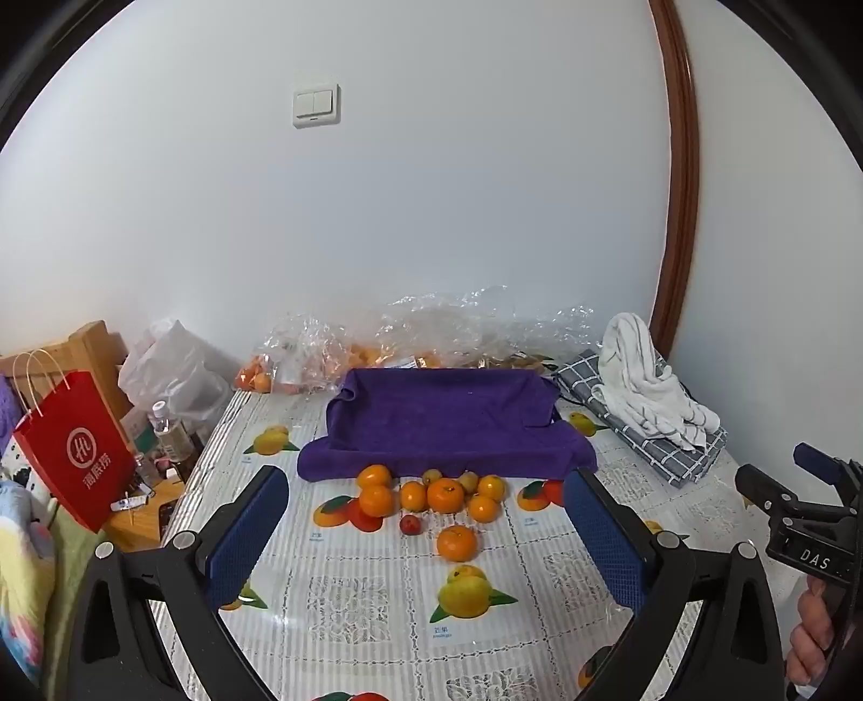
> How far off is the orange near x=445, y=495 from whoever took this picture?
It's about 35.1cm away.
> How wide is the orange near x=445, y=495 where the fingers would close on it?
The orange near x=445, y=495: about 4.1cm.
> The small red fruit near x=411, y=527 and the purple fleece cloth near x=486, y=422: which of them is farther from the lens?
The purple fleece cloth is further away.
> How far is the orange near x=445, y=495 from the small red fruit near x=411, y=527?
Looks like 5.2cm.
